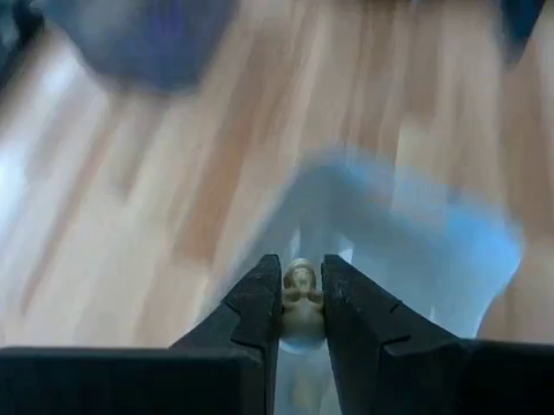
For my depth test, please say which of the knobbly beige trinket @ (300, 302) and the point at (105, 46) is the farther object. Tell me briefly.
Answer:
The point at (105, 46) sits farther back.
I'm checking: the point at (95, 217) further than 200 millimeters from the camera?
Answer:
yes
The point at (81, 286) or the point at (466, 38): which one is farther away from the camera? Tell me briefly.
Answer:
The point at (466, 38) lies farther out.
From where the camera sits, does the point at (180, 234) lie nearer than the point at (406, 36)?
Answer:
yes
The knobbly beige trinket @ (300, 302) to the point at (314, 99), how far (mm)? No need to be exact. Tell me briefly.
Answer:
The distance is about 310 millimeters.
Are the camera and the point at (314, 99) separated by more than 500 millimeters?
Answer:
no
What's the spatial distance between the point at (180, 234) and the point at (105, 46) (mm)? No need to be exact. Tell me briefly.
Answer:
roughly 184 millimeters
